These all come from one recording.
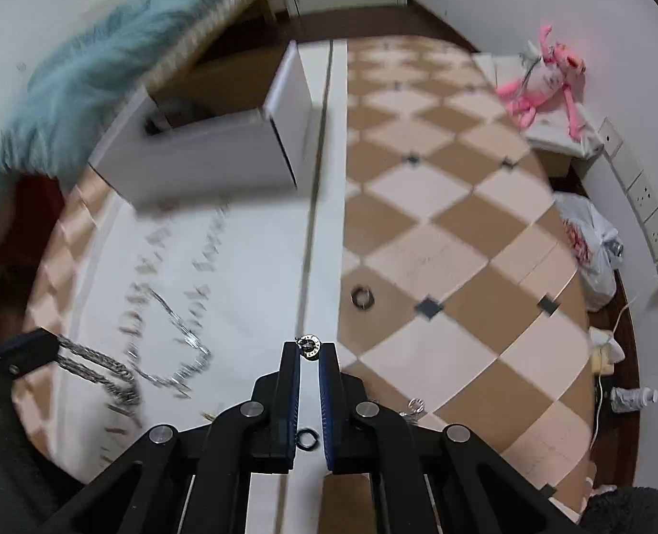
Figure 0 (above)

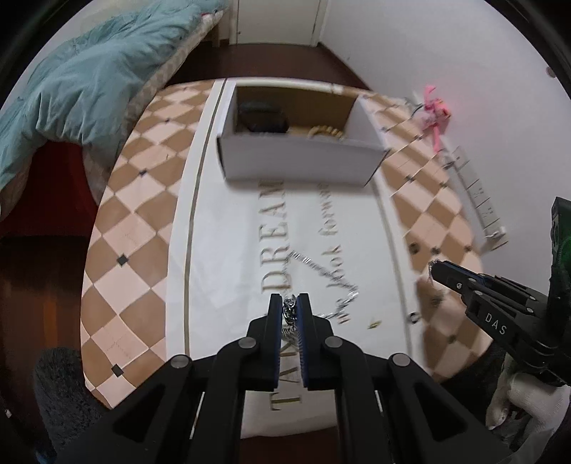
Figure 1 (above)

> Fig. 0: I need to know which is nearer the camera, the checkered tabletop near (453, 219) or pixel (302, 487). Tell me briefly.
Going with pixel (302, 487).
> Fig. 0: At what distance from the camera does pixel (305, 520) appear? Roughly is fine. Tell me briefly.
0.12m from the camera.
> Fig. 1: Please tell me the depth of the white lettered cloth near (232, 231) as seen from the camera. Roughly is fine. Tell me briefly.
Close to 0.22m.
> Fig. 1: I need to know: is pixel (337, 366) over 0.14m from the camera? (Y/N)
N.
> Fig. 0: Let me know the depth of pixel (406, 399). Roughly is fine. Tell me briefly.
It's about 0.15m away.
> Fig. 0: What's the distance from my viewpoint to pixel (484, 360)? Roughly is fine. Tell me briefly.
Pixel (484, 360) sits about 0.15m away.
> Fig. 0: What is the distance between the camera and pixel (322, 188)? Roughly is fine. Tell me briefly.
Approximately 0.22m.
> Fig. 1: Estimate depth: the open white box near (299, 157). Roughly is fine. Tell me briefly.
Somewhere near 0.22m.
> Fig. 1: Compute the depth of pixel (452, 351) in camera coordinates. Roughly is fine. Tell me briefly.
0.20m.
